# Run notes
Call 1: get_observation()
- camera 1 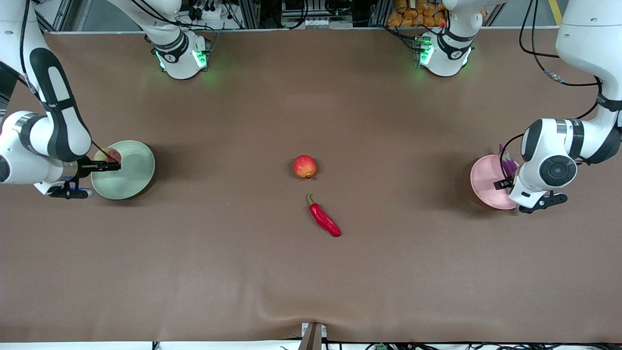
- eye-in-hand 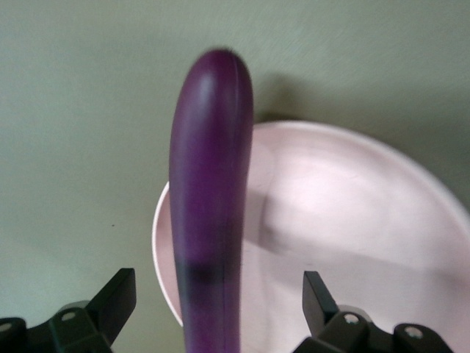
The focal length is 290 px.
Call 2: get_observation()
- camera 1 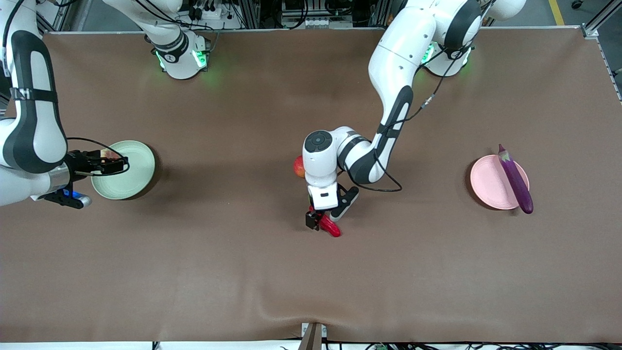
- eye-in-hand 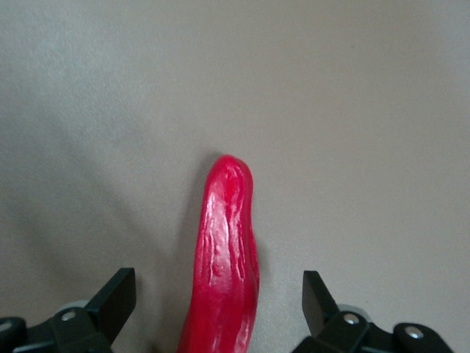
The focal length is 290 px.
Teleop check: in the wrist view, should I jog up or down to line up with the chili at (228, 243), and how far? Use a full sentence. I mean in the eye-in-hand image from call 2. In the wrist camera image, the vertical offset of the chili at (228, 243) from the gripper's pointing line is 3.2 centimetres up.
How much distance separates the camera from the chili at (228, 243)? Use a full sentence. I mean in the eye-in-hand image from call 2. The chili at (228, 243) appears at a camera distance of 14.3 centimetres.
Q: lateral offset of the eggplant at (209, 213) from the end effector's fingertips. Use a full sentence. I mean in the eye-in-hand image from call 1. The left/right gap between the gripper fingers and the eggplant at (209, 213) measures 0.2 centimetres to the left.
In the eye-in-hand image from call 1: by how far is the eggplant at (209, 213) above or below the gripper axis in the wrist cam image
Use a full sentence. The up/down offset of the eggplant at (209, 213) from the tool axis, in the gripper frame, is 5.0 centimetres up.
